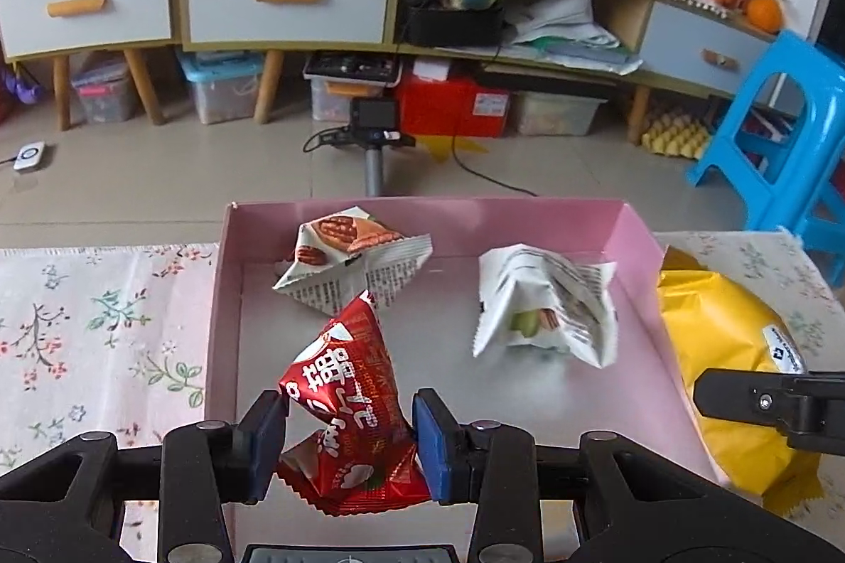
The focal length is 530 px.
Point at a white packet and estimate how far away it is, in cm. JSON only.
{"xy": [538, 298], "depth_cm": 25.3}
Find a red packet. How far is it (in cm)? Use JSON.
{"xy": [352, 468], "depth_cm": 13.4}
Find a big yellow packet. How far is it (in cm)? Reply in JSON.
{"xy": [716, 323], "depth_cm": 16.3}
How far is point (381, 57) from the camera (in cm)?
98.0
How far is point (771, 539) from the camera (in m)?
0.051
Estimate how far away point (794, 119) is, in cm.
103.0
